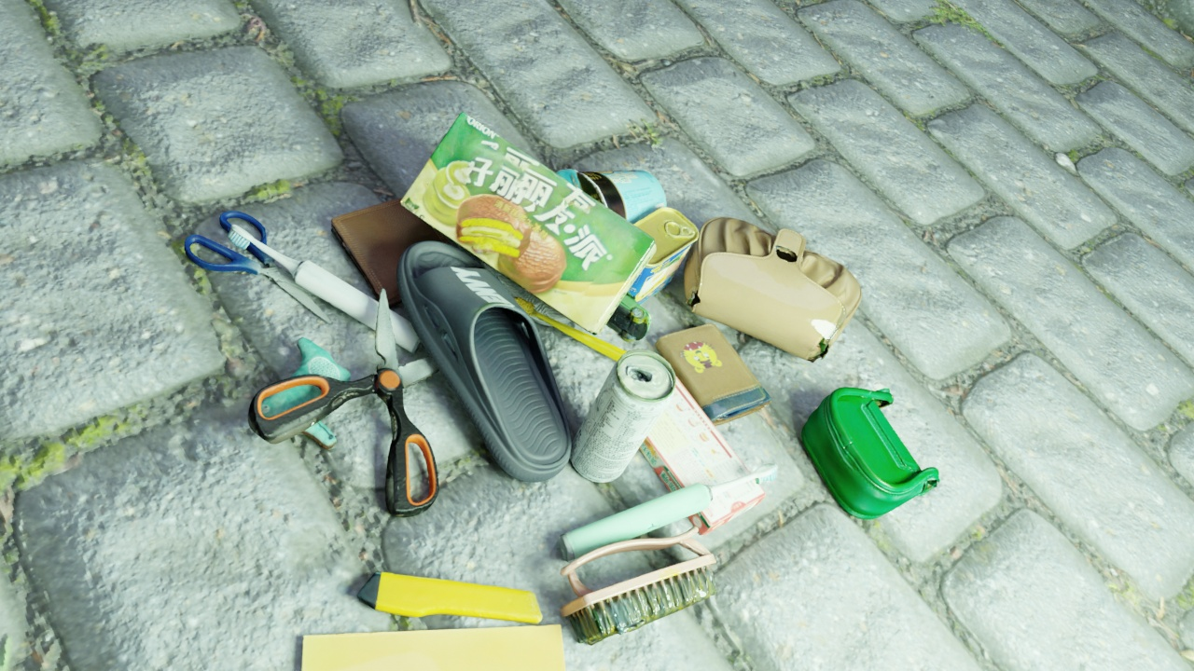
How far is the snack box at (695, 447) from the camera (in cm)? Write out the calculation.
Edges: (676, 381), (763, 498)
Real span across the view ≈ 14.6 cm
Span in the image = √((763 − 676)² + (498 − 381)²) = 146 px
Focal length ≈ 860 px
Depth = focal length × real span / span in the image = 860 × 14.6 / 146 = 86.0 cm
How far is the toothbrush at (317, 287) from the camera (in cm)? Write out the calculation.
Edges: (231, 229), (418, 341)
Real span across the view ≈ 21.6 cm
Span in the image = √((418 − 231)² + (341 − 229)²) = 218 px
Depth = focal length × real span / span in the image = 860 × 21.6 / 218 = 85.2 cm
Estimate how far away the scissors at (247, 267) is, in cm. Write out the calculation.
Edges: (184, 252), (324, 312)
Real span across the view ≈ 15.4 cm
Span in the image = √((324 − 184)² + (312 − 252)²) = 152 px
Depth = focal length × real span / span in the image = 860 × 15.4 / 152 = 87.1 cm
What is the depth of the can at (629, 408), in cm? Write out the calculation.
Edges: (657, 354), (586, 479)
Real span across the view ≈ 13.2 cm
Span in the image = √((657 − 586)² + (479 − 354)²) = 144 px
Depth = focal length × real span / span in the image = 860 × 13.2 / 144 = 78.8 cm
